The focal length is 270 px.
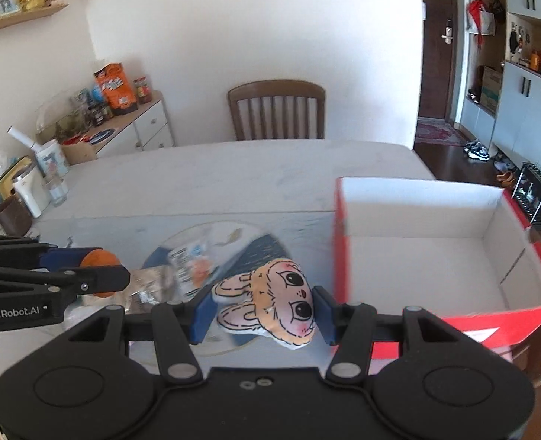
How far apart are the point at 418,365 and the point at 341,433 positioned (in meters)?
0.03

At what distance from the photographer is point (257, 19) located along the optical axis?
987mm

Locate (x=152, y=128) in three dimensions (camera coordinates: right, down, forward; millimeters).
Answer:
(-560, -440, 1188)

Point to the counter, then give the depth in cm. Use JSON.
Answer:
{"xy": [204, 181], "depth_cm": 59.8}

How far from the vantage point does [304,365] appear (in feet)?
0.93

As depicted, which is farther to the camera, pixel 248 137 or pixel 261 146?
pixel 248 137

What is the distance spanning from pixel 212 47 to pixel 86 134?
69.8cm

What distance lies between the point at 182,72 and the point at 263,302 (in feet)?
4.49

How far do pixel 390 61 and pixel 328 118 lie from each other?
430mm

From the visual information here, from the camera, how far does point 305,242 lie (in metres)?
0.43

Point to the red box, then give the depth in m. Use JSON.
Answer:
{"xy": [438, 270], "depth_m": 0.348}

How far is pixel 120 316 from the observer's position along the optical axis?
77 millimetres

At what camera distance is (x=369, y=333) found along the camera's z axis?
0.07 meters

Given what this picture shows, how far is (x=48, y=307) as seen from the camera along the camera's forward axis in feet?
0.30

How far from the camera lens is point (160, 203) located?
21.77 inches

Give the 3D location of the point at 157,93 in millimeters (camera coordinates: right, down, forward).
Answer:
(-582, -658, 1240)

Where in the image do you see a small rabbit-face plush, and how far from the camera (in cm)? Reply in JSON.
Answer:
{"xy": [271, 304], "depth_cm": 12.0}

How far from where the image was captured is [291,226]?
0.46m

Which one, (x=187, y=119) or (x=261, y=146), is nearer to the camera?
(x=261, y=146)

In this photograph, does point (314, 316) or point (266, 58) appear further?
point (266, 58)
